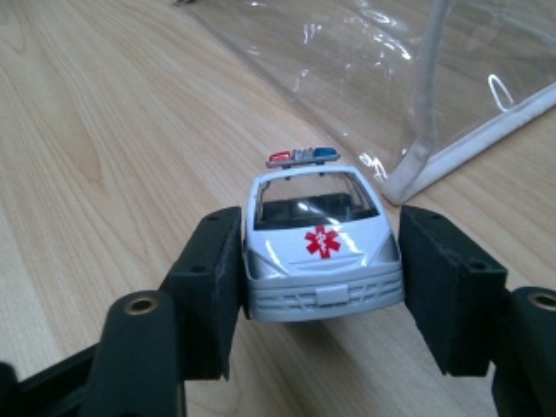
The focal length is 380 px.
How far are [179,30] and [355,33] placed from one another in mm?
123

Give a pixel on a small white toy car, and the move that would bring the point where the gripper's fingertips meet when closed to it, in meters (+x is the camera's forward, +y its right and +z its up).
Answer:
(317, 249), offset (-0.027, -0.004, -0.003)

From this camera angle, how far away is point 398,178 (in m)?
0.160

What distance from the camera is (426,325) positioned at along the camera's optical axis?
83 mm

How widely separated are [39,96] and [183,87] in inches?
3.25

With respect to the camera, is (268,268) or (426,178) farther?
(426,178)

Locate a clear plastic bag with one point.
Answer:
(443,70)

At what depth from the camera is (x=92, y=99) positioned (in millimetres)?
218

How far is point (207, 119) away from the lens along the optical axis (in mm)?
206

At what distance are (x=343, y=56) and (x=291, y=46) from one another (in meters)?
0.036

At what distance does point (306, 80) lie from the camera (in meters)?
0.227

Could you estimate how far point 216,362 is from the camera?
0.072 meters

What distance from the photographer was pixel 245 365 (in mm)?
126

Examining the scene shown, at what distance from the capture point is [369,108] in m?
0.210

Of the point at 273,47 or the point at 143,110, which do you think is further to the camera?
the point at 273,47

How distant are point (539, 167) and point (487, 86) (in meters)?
0.067

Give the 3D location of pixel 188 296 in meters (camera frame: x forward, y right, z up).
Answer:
(0.070, -0.016, -0.016)

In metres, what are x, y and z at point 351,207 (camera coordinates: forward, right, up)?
(0.094, 0.018, 0.000)
